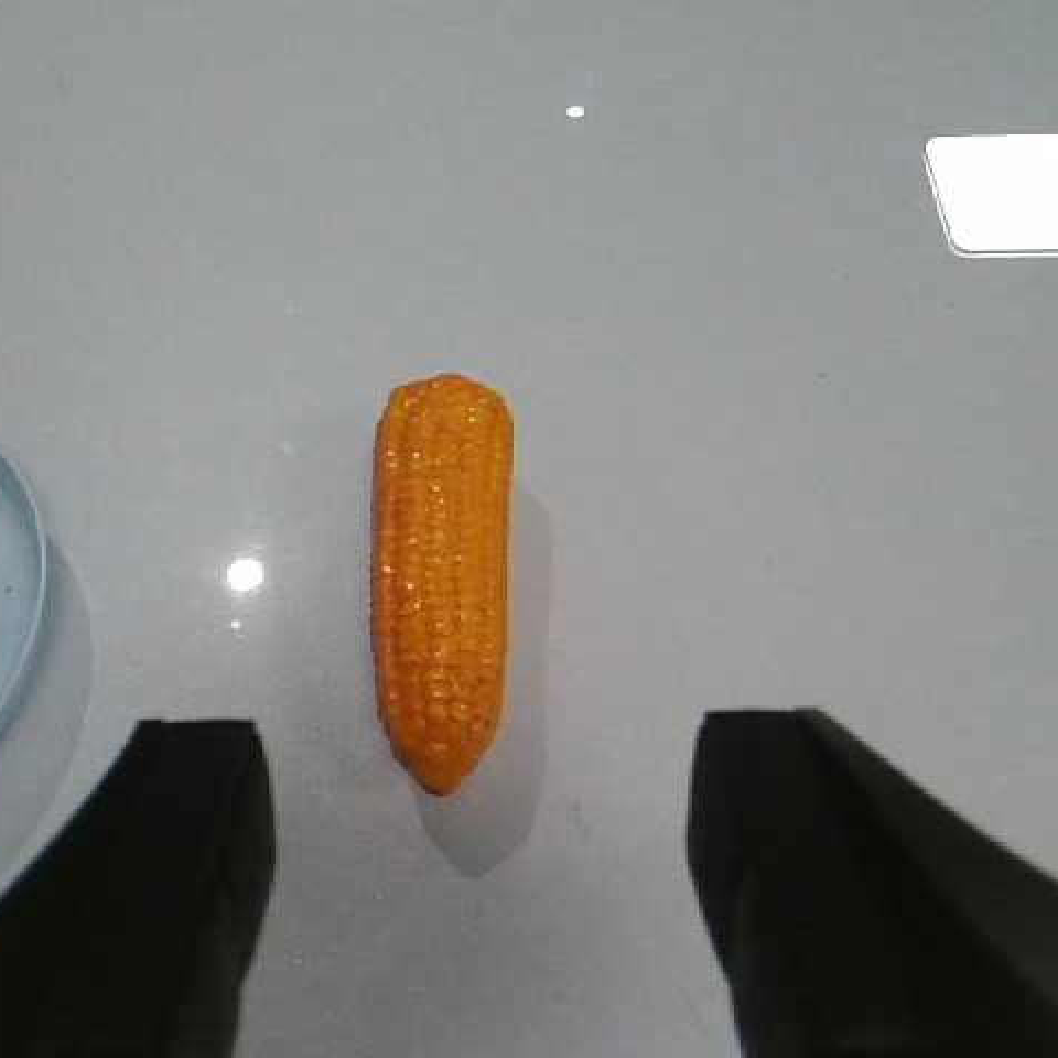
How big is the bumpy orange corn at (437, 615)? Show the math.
Physical size ≈ 13.1 cm
Edges: (432, 792), (446, 376)
Apparent size = √((446 − 432)² + (792 − 376)²) = 416 px
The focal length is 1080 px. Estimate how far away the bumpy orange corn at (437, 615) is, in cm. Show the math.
Distance = focal length × physical size ÷ apparent size = 1080 × 13.1 ÷ 416 = 34.0 cm
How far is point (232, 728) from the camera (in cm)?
10.8
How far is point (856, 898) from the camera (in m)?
0.09
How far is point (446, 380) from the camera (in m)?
0.35
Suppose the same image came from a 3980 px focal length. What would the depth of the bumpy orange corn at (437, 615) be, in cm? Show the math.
Distance = focal length × physical size ÷ apparent size = 3980 × 13.1 ÷ 416 = 125.3 cm
